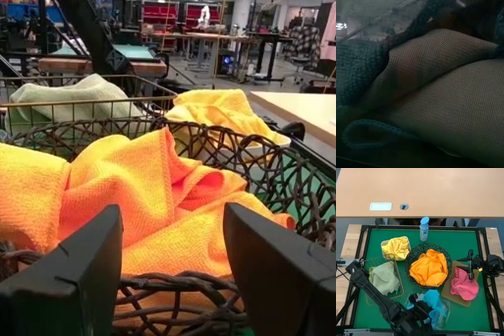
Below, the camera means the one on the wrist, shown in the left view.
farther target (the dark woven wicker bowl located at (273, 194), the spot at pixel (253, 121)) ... spot at pixel (253, 121)
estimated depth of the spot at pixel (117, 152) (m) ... 0.246
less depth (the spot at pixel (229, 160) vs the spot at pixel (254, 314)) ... spot at pixel (254, 314)
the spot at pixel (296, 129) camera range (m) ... 0.781
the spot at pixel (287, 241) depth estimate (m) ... 0.077
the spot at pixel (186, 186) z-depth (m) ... 0.248
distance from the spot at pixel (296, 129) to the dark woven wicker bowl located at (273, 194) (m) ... 0.483
